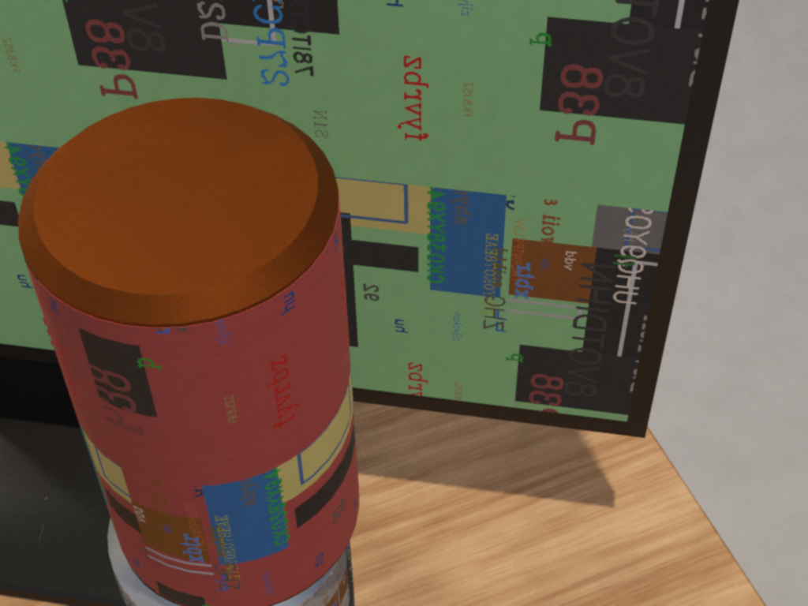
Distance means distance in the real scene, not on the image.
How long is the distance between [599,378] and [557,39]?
172 millimetres

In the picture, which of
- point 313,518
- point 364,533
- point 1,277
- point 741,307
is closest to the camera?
point 313,518

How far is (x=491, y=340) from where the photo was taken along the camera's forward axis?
53.6 cm

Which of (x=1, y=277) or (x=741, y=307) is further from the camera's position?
(x=741, y=307)

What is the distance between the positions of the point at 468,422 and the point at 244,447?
388 millimetres

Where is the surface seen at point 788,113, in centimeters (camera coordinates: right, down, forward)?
(62.5, -30.8, 213.8)

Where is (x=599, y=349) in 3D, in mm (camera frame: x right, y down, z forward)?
(79, 19, 530)

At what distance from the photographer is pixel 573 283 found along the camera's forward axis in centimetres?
50.3

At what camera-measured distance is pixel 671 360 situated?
1.80 meters

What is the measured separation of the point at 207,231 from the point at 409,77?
194mm

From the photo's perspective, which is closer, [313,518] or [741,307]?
[313,518]

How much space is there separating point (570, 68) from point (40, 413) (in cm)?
34.9

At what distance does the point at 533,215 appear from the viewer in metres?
0.48

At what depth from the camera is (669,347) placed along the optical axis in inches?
71.53

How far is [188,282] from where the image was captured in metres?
0.25

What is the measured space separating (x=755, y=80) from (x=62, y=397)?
1.78 meters

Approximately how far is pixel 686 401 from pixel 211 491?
4.999 feet

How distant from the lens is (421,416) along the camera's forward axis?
2.194 feet

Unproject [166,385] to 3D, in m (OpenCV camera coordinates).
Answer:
(-0.048, 0.017, 0.265)

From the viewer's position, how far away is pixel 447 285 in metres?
0.52

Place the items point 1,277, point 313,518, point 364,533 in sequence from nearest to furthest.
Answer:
point 313,518, point 1,277, point 364,533

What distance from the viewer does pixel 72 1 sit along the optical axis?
0.44m
